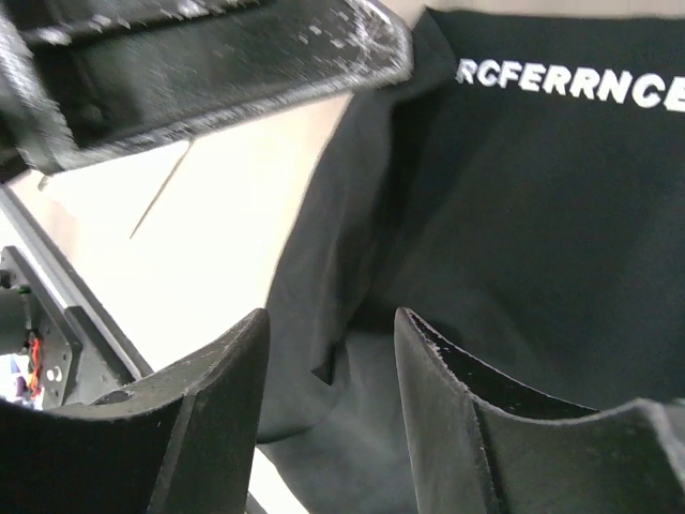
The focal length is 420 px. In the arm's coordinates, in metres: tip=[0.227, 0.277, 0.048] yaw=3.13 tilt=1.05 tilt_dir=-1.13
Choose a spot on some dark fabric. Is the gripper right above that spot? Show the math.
Dark fabric: pixel (510, 213)
Spot straight below the gripper: (386, 309)
Offset right in the image ≈ 0.052 m
Offset up in the image ≈ 0.038 m
Image right, in the arm's axes = (cos(yaw), sin(yaw)) = (cos(3.13), sin(3.13)) = (-1.000, 0.012)
Image up, in the arm's axes = (-sin(yaw), cos(yaw)) = (-0.012, -1.000)
Move = offset right * image right + offset up * image up = 0.052 * (-1.000, 0.012) + 0.038 * (-0.012, -1.000) = (-0.052, -0.037) m
New position = tip + move = (0.227, 0.277) + (-0.052, -0.037) = (0.175, 0.240) m
Distance to move = sqrt((-0.052)^2 + (-0.037)^2) = 0.064 m
Lined up (within 0.02 m)? 0.064 >= 0.02, so no
